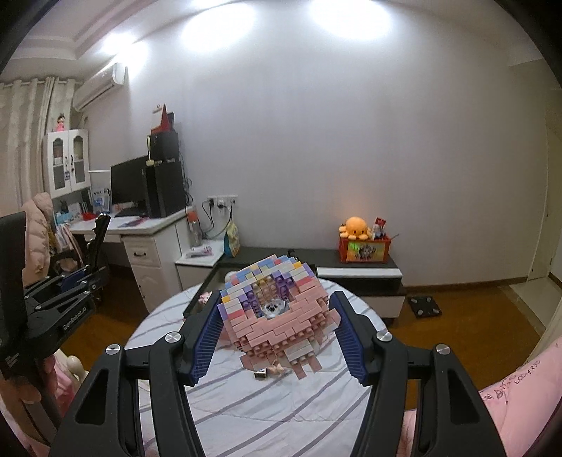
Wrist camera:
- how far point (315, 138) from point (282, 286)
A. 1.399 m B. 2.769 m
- A
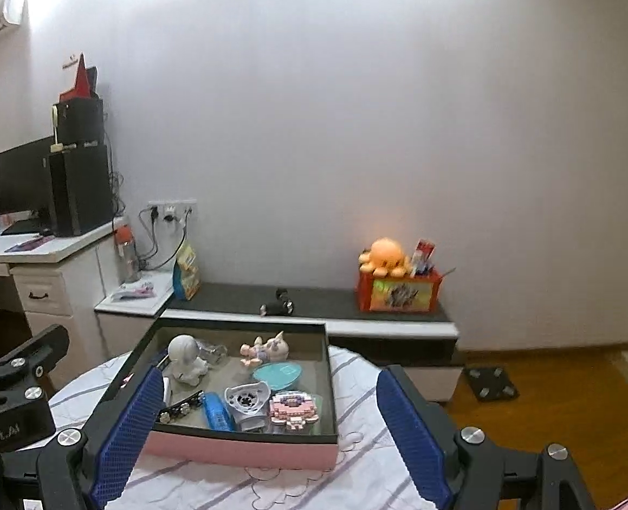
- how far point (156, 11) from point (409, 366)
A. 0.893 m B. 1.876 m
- B
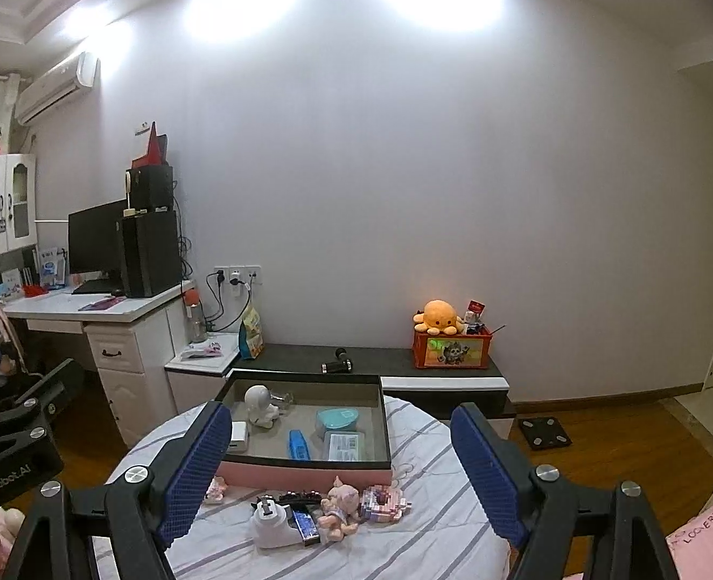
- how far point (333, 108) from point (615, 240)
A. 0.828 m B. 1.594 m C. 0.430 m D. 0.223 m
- B
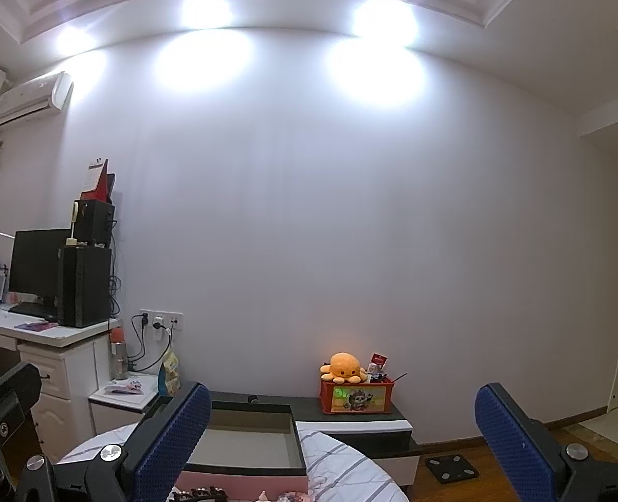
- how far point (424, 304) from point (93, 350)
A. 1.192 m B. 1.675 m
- B
